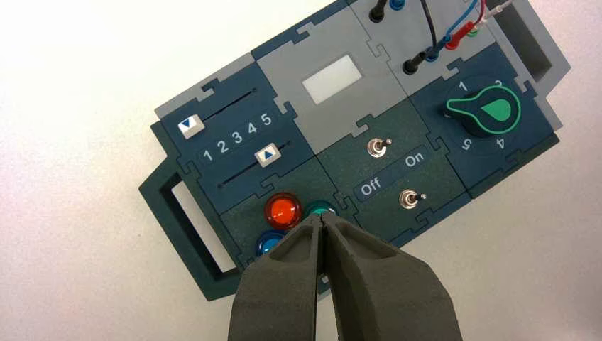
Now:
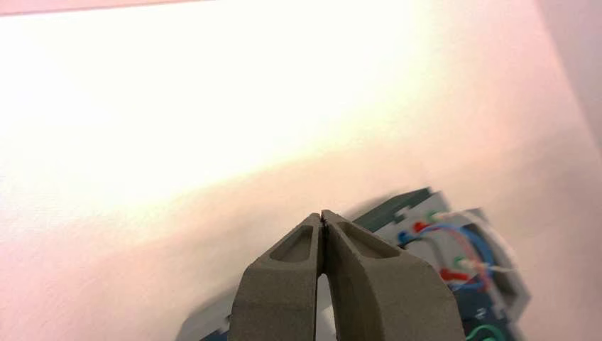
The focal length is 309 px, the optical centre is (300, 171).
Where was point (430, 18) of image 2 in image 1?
out of view
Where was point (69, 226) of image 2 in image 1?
[147, 148]
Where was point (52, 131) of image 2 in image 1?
[118, 57]
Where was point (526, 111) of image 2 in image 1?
out of view
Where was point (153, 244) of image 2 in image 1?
hidden
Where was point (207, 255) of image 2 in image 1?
hidden
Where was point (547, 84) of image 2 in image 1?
out of view
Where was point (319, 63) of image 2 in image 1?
out of view
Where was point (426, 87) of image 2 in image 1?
out of view
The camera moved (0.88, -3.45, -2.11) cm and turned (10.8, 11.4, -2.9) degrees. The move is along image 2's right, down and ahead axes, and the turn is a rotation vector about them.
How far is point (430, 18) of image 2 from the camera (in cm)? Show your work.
Same point in image 1: out of view, so can't triangulate
Estimated depth ≈ 51.7 cm
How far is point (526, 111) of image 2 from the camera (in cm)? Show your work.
Same point in image 1: out of view, so can't triangulate
Estimated depth ≈ 52.2 cm
